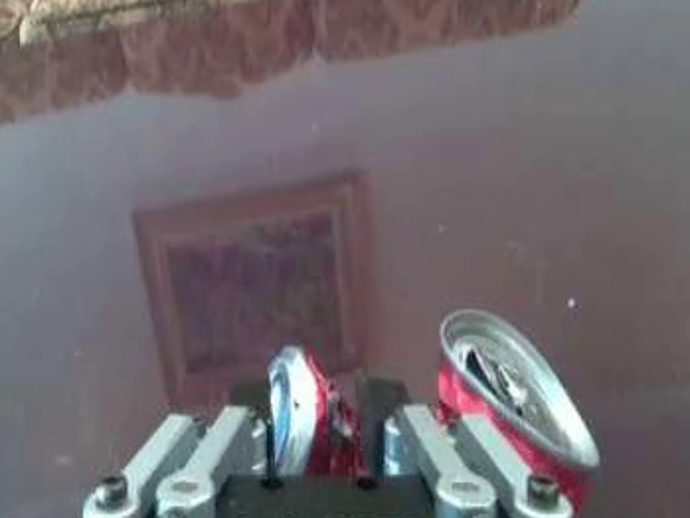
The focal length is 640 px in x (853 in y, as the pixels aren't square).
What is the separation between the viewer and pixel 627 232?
1.139 ft

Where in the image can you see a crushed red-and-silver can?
(299, 408)

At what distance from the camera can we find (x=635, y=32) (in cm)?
53.1

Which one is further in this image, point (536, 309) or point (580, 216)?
point (580, 216)

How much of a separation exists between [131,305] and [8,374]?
2.55 inches

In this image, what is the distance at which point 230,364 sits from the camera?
29.8cm

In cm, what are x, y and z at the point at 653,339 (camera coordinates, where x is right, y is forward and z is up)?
(12.9, 29.1, -2.4)

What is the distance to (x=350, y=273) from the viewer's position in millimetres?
340

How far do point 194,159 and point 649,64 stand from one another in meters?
0.334

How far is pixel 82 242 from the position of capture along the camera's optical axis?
380 mm

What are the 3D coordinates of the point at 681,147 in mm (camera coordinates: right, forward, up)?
(197, 404, 51)

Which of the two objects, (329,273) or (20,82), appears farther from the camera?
(20,82)

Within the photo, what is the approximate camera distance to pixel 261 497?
143 millimetres

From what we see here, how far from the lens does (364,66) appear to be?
1.763 ft

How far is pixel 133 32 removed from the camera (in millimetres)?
656

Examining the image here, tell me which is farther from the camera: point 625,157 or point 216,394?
point 625,157

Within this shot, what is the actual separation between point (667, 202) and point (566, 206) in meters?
0.051

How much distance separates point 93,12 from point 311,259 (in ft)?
2.562
